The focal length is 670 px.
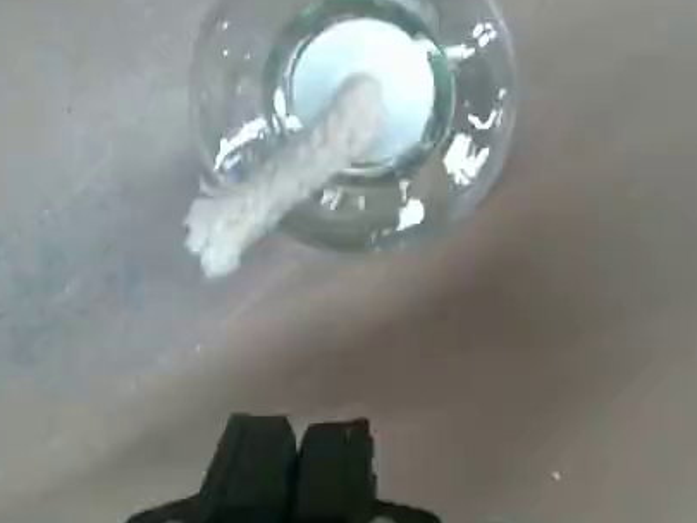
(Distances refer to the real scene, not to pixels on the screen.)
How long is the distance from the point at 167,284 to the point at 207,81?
0.07 meters

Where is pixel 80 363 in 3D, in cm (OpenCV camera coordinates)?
(-8.7, 3.3, 21.6)

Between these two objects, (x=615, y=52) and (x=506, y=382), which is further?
(x=506, y=382)

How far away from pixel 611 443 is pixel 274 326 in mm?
119

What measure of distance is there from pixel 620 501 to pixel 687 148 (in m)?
0.12

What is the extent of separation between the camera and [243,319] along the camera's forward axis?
0.21 meters

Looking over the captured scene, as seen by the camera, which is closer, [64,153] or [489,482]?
[64,153]

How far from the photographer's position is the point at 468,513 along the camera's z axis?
8.99 inches

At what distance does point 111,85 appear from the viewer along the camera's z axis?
0.20 m

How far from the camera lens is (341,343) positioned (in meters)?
0.22

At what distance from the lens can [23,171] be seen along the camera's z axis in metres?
0.20

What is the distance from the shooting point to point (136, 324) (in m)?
0.21

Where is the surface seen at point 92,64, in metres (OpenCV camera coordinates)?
(-0.077, -0.059, 0.198)

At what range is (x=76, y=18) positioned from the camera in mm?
195

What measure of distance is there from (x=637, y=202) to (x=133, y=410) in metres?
0.17

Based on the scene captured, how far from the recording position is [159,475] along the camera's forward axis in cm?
22.4

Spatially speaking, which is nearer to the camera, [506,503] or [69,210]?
[69,210]

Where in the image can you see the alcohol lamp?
[353,90]
